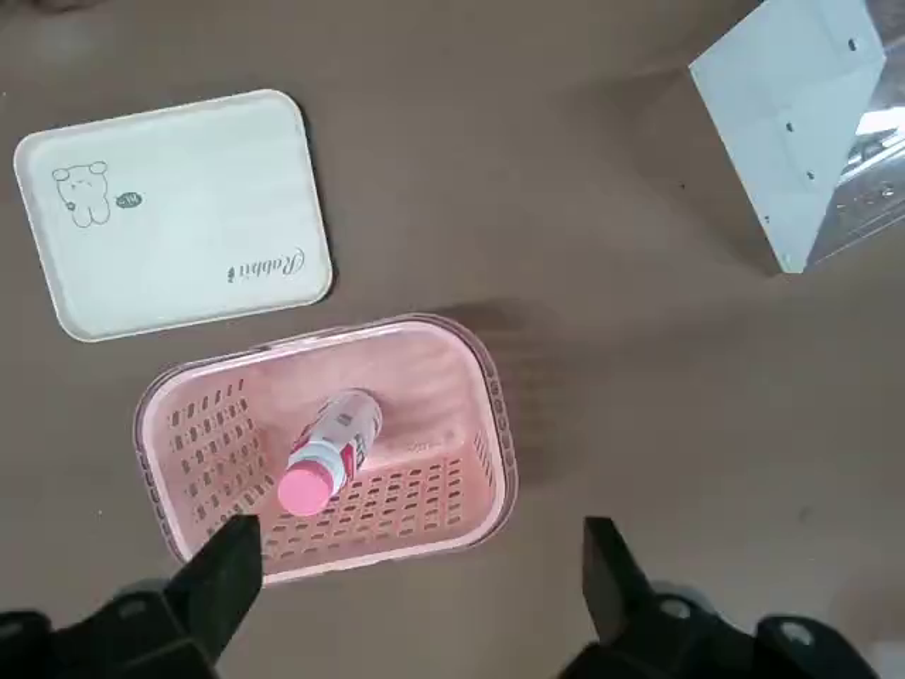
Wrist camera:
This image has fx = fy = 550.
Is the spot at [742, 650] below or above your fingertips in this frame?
Below.

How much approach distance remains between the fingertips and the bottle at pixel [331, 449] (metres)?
About 0.281 m.

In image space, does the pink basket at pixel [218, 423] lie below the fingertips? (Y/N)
N.

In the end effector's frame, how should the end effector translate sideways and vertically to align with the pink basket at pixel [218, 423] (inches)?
Left by 9.0 in / down by 2.8 in.

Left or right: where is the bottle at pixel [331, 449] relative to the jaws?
Left.

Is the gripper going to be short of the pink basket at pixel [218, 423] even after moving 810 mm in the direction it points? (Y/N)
N.

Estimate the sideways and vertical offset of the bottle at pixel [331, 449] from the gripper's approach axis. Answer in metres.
Left by 0.097 m / down by 0.068 m.

